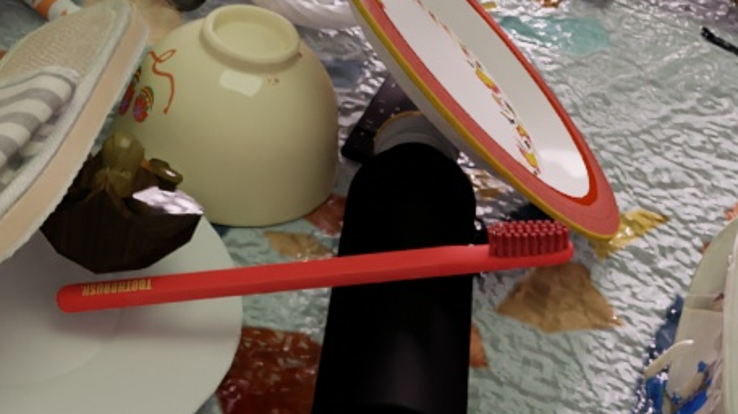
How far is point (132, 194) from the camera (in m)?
0.613
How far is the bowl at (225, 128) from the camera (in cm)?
73.4
